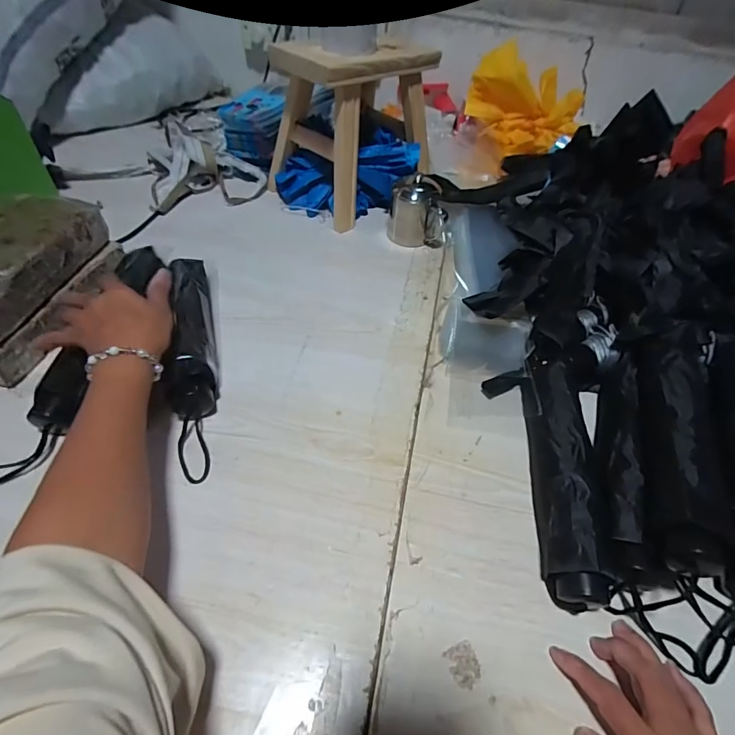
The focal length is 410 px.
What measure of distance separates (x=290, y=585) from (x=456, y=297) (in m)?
0.431

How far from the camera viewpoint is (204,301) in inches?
19.89

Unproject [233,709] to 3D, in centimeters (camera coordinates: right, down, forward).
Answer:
(-9.2, 23.5, 27.9)

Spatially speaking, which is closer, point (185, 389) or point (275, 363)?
point (185, 389)

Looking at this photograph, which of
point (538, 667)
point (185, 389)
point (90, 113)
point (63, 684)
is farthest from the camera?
point (90, 113)

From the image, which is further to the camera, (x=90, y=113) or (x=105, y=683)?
(x=90, y=113)

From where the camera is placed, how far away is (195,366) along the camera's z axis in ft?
1.384

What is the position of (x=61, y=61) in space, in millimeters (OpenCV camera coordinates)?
(-571, -571, 758)

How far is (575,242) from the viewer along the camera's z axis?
0.561 metres

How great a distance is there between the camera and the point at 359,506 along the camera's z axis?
1.261 ft

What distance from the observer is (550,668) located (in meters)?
0.312

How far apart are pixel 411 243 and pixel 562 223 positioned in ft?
0.759

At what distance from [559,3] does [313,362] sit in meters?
0.948

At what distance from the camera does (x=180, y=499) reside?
1.220ft

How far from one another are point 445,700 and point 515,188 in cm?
68.2

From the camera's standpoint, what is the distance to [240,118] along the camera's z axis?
2.368 ft

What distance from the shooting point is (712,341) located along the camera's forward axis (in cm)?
50.4

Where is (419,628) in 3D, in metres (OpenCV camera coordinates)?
(0.041, 0.208, 0.325)

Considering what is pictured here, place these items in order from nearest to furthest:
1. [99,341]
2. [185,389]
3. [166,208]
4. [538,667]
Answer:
1. [538,667]
2. [99,341]
3. [185,389]
4. [166,208]

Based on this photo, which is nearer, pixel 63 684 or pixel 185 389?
pixel 63 684

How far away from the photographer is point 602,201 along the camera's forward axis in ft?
2.055

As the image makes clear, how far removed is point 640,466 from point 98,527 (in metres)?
0.443

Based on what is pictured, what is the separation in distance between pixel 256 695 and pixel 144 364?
0.272m
